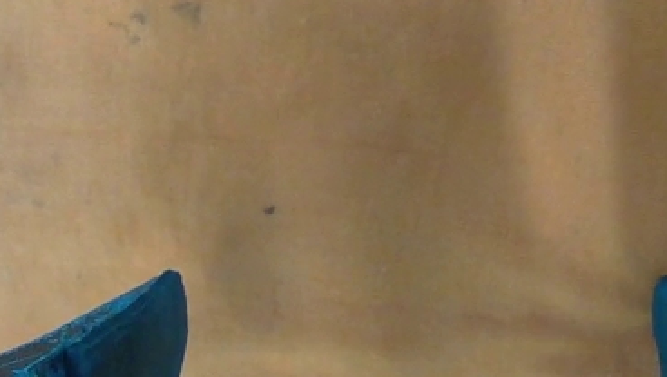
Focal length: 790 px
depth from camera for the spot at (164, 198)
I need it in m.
0.161 meters from the camera.
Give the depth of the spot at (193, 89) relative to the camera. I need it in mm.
The spot at (193, 89) sits about 153 millimeters away.
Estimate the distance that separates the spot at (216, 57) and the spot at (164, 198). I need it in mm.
Somewhere around 31 millimeters.
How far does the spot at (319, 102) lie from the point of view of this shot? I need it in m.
Close to 0.149 meters.
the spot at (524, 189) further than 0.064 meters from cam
Yes.
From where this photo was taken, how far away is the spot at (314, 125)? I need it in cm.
15.0 centimeters.
